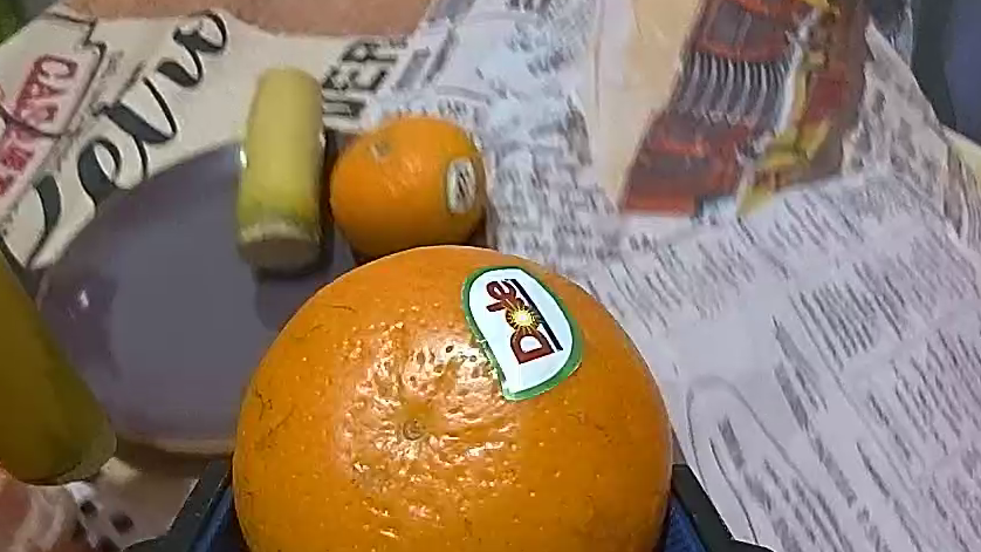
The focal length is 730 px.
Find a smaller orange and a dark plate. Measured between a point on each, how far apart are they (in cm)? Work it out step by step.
Smaller orange: at (407, 184), depth ≈ 26.9 cm
Dark plate: at (166, 321), depth ≈ 29.0 cm
Offset in the image plane ≈ 11.6 cm
Depth offset = 29.0 - 26.9 = 2.1 cm
Distance = sqrt(offset in the image plane^2 + depth offset^2) = sqrt(11.6^2 + 2.1^2) = 11.8 cm
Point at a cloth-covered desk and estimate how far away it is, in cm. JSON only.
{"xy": [873, 273], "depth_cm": 25.7}
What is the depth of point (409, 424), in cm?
8.7
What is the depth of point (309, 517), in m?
0.087
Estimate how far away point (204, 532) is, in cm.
9.4
